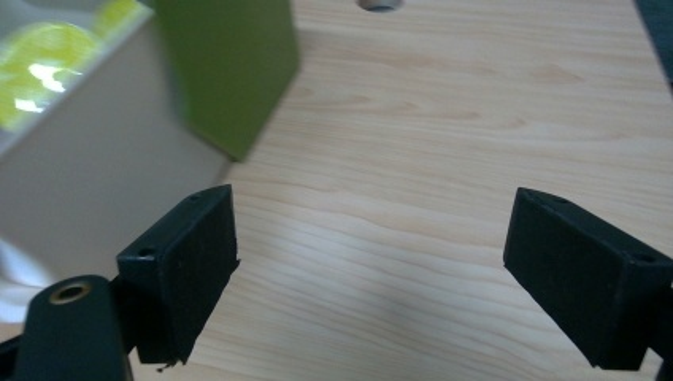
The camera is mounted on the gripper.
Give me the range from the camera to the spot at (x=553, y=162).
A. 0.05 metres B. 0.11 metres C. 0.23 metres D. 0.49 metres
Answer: C. 0.23 metres
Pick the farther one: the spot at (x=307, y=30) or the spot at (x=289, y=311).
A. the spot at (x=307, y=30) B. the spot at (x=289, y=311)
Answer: A. the spot at (x=307, y=30)
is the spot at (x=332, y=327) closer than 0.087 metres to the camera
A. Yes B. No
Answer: B. No
